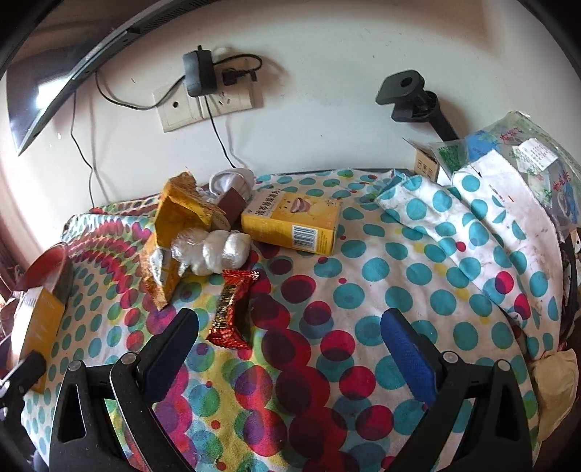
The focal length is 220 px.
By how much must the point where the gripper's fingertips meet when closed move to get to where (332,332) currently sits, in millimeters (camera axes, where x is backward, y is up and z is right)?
(-18, -24, 29)

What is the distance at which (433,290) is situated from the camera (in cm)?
15.5

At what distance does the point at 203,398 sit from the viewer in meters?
0.119

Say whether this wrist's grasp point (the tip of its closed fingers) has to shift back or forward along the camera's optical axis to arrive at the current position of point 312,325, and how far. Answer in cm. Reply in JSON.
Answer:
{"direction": "forward", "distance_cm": 2.6}

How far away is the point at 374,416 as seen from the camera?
0.098m

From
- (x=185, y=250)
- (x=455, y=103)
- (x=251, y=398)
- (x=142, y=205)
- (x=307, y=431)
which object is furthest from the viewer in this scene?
(x=142, y=205)

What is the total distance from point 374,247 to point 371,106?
0.234m

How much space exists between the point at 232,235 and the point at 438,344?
185mm

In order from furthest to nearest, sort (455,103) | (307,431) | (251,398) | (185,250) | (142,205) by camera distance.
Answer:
(142,205) → (455,103) → (185,250) → (251,398) → (307,431)

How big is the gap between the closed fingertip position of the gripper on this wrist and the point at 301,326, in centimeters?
3.5

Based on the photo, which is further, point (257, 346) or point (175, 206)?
point (175, 206)

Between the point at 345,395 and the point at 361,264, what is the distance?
11.2 cm

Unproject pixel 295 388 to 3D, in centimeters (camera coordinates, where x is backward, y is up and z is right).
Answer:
(-11.7, -8.6, 0.3)

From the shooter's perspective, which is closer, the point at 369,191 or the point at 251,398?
the point at 251,398

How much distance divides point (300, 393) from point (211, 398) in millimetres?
61

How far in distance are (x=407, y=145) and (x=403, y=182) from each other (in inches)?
6.07

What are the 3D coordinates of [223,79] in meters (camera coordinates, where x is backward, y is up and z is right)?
(-0.253, 0.248, -0.098)

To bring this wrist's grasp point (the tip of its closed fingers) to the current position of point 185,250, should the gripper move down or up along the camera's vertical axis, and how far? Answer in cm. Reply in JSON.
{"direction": "up", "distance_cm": 3.3}

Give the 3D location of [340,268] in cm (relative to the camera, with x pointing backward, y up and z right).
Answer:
(-19.1, -1.9, 4.4)

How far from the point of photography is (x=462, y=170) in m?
0.197

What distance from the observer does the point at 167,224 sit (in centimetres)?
18.5

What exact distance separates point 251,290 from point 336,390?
0.099m

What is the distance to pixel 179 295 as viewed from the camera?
19.3 cm

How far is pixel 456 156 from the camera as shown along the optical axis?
22.3 cm

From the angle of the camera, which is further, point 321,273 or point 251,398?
point 321,273

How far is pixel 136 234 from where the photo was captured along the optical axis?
287 mm

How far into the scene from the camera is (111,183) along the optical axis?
0.392 meters
